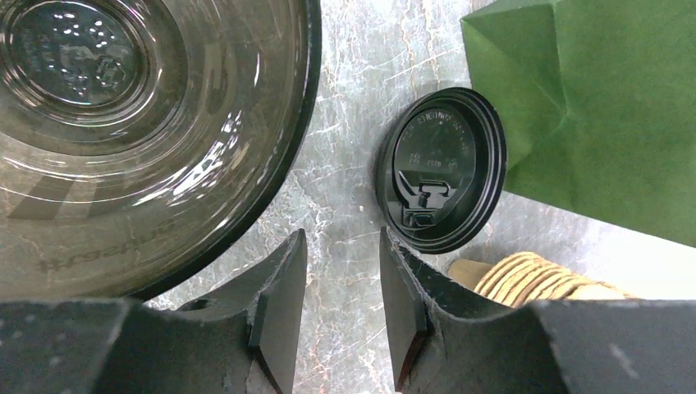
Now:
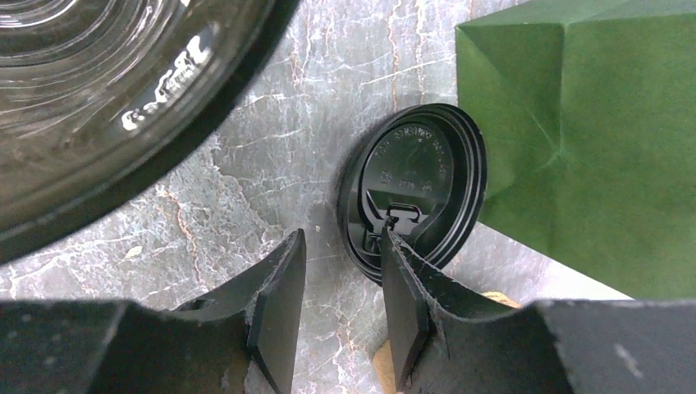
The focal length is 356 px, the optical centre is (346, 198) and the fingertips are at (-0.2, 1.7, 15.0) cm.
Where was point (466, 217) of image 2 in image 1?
[492, 187]
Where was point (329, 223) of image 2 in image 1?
[371, 202]
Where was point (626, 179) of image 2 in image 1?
[628, 128]
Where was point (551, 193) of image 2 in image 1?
[566, 153]
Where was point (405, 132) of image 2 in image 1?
[426, 117]
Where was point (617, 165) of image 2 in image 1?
[618, 117]
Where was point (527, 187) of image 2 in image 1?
[544, 152]
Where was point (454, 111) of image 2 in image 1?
[467, 92]
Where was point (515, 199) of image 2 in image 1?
[536, 165]
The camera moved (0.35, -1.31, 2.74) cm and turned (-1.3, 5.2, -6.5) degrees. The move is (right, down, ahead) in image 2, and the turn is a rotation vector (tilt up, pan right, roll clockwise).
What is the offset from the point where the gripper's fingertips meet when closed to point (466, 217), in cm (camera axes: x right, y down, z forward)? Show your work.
In image 1: (492, 187)
Lens distortion: small
Without the rotation = (492, 187) rotated by (1.3, -5.2, 6.5) degrees = (456, 194)
Disparity in y = 194 - 217 = -23 px
Pixels from centre = 194 - 198 = -4 px
Depth = (focal length * move down - pixels from centre * move ahead) / disparity = (356 * (-1.31) - (-4) * 2.74) / (-23) = (-466.36 - (-10.96)) / (-23) = -455.4 / (-23) = 19.8 cm
Right of the camera = (x - centre x) * depth / focal length = (466 - 346) * 19.8 / 356 = 6.7 cm
Down from the camera = (y - centre y) * depth / focal length = (217 - 198) * 19.8 / 356 = 1.1 cm
Offset = (right, down, depth) - fingertips = (6.7, 1.1, 19.8) - (-0.2, 1.7, 15.0) = (6.9, -0.6, 4.8) cm
Would the fingertips close on that exact spot? no
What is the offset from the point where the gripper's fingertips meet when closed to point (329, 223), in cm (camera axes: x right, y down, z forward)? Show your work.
In image 1: (371, 202)
Lens distortion: small
Without the rotation = (371, 202) rotated by (1.3, -5.2, 6.5) degrees = (339, 195)
Disparity in y = 195 - 223 = -28 px
Pixels from centre = 195 - 198 = -3 px
Depth = (focal length * move down - pixels from centre * move ahead) / disparity = (356 * (-1.31) - (-3) * 2.74) / (-28) = (-466.36 - (-8.22)) / (-28) = -458.14 / (-28) = 16.4 cm
Right of the camera = (x - centre x) * depth / focal length = (329 - 346) * 16.4 / 356 = -0.8 cm
Down from the camera = (y - centre y) * depth / focal length = (223 - 198) * 16.4 / 356 = 1.2 cm
Offset = (right, down, depth) - fingertips = (-0.8, 1.2, 16.4) - (-0.2, 1.7, 15.0) = (-0.6, -0.5, 1.4) cm
Would the fingertips close on that exact spot? maybe
